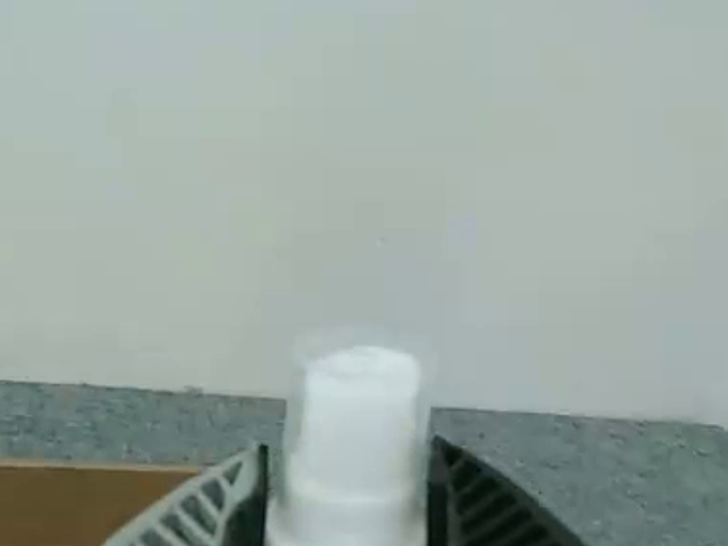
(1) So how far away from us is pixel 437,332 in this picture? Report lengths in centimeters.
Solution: 63.2
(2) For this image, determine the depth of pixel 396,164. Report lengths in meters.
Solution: 0.548
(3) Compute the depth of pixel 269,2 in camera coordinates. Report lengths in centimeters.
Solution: 47.5
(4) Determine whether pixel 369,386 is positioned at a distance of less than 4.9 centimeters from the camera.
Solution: Nope.
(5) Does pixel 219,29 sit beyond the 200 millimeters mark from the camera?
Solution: Yep.
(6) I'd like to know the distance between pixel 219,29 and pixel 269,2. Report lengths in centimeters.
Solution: 3.0
